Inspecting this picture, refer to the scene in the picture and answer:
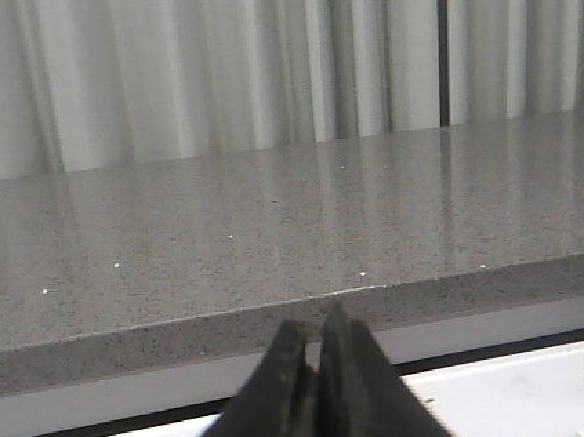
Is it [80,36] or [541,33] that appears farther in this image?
[541,33]

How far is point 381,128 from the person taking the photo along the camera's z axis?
126.5 centimetres

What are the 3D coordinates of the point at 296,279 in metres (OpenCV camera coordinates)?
(0.004, 0.057, 0.635)

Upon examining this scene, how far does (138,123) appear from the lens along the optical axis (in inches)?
47.18

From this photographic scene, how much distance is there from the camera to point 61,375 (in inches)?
22.66

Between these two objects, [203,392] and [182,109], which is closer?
[203,392]

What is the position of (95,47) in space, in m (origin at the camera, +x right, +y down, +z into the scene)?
(-0.322, -0.282, 1.137)

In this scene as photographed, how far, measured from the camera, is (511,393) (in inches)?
23.17

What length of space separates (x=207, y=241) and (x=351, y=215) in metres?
0.172

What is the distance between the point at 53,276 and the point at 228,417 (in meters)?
0.665

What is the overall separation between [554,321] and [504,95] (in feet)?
2.427

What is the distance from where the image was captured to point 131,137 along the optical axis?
1206 millimetres

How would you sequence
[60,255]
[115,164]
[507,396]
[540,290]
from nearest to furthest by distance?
[507,396] → [540,290] → [60,255] → [115,164]

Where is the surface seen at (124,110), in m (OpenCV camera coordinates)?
(-0.289, -0.187, 1.191)

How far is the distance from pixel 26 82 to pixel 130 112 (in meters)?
0.168

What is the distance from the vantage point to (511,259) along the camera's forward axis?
2.057 feet

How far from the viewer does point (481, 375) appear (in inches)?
24.40

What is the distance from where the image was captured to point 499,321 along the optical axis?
64.1cm

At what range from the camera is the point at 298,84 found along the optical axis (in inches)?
48.54

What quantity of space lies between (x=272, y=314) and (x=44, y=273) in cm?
27.1

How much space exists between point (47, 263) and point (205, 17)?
23.31 inches

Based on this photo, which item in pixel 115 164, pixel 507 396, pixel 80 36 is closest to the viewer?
pixel 507 396

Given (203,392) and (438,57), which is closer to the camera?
(203,392)
